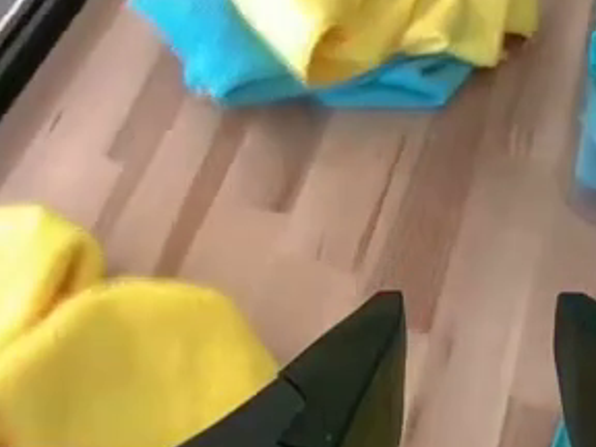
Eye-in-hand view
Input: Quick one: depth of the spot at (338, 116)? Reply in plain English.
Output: The depth is 40 centimeters.
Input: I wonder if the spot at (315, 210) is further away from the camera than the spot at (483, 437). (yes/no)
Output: yes
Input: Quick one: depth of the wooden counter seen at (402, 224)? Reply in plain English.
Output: Around 36 centimeters.
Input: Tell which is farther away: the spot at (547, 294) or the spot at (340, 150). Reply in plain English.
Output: I'd go with the spot at (340, 150).
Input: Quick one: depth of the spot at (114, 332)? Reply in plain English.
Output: Around 30 centimeters.
